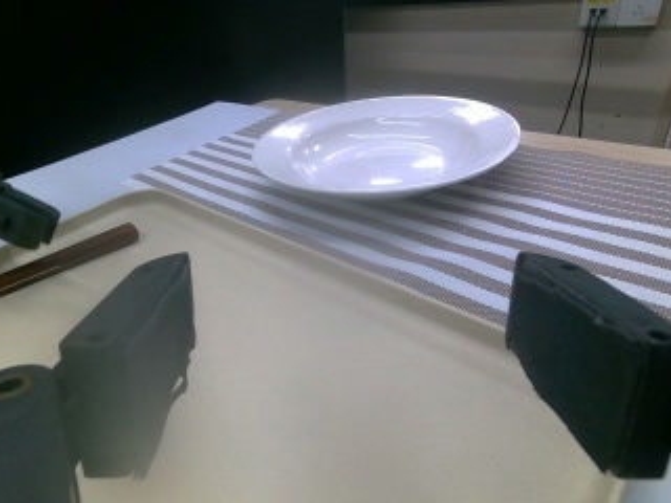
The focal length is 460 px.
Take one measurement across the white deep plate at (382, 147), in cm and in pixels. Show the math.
Physical span ≈ 20.2 cm
Opposite edges: (254, 147), (514, 147)
Span in the image = 514 − 254 = 260 px
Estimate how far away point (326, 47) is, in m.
1.302
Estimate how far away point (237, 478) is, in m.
0.171
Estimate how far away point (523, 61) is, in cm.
133.7
